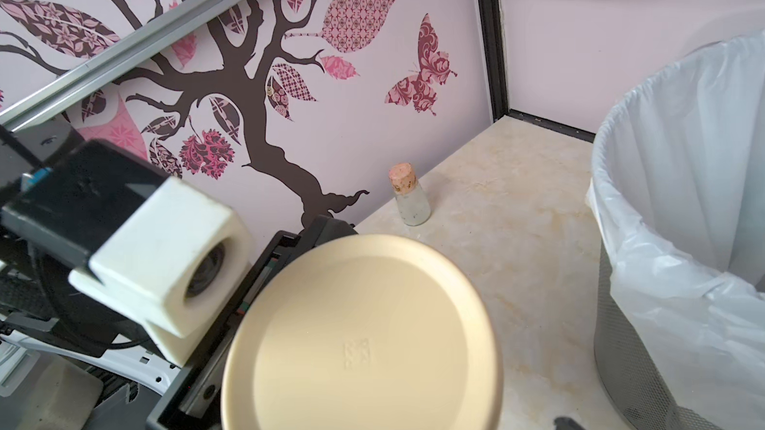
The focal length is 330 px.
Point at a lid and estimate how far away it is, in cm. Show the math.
Location: (361, 383)
Edges: (222, 391), (501, 391)
Size in the image = 501 - 222 = 279 px
True size ≈ 7.7 cm
Distance = focal length · true size / size in the image = 330 · 7.7 / 279 = 9.1 cm
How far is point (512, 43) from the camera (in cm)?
70.9
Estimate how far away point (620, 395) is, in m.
0.354
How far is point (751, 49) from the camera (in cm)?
24.5
